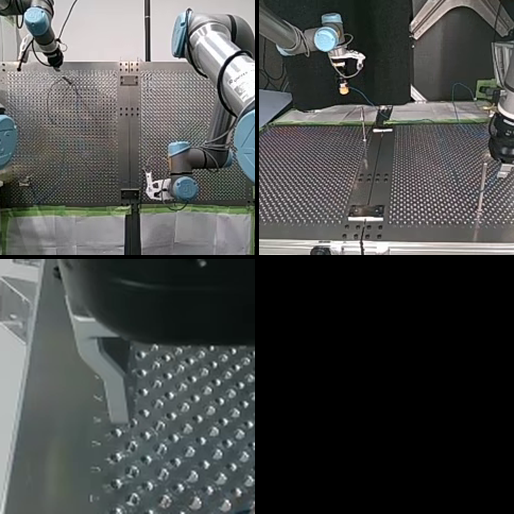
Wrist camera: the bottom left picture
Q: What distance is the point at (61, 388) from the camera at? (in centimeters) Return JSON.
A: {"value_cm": 37.6}
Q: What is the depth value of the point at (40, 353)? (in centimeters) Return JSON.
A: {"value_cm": 39.4}
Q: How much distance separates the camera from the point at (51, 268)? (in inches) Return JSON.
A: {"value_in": 18.2}
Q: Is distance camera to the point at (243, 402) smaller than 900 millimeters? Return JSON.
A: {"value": true}
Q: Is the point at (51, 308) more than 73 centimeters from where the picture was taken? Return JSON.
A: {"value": false}
